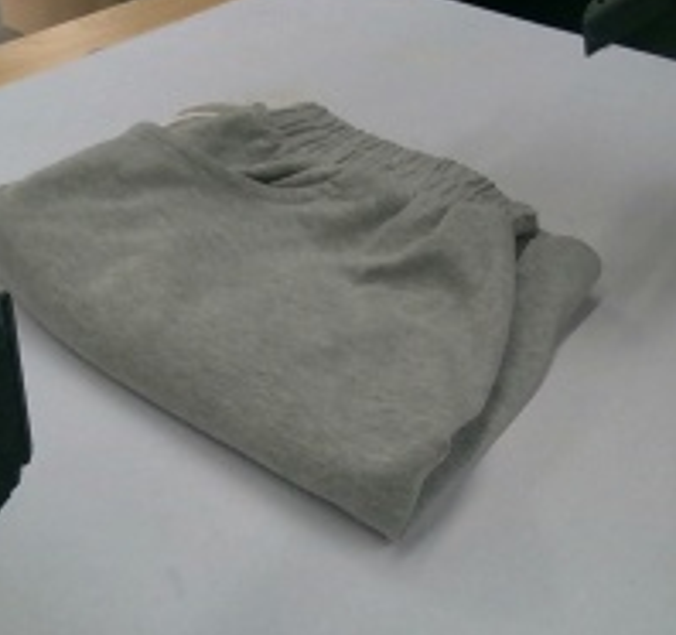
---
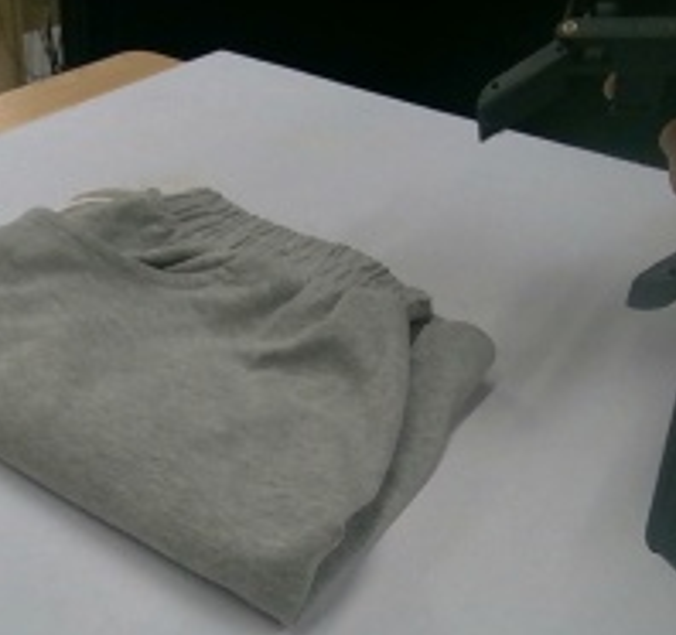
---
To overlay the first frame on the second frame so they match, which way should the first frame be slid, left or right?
left
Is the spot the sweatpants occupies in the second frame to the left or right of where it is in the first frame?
left
